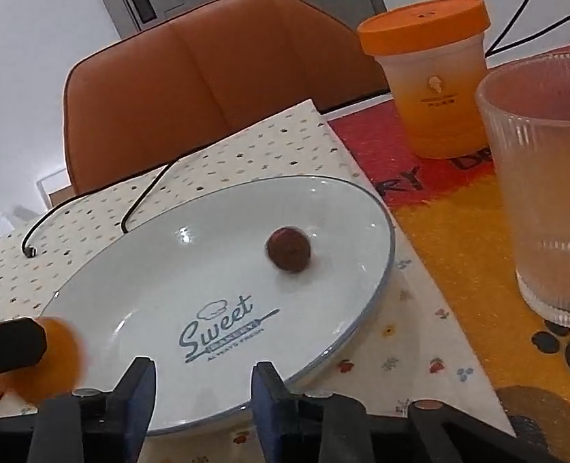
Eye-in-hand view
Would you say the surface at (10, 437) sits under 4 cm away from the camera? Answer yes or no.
No
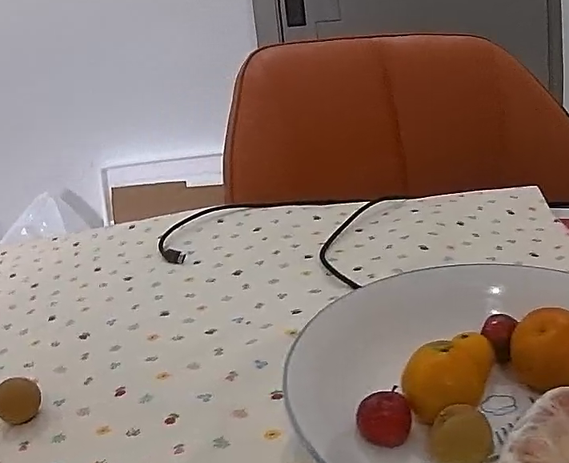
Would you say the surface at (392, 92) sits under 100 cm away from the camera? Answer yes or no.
Yes
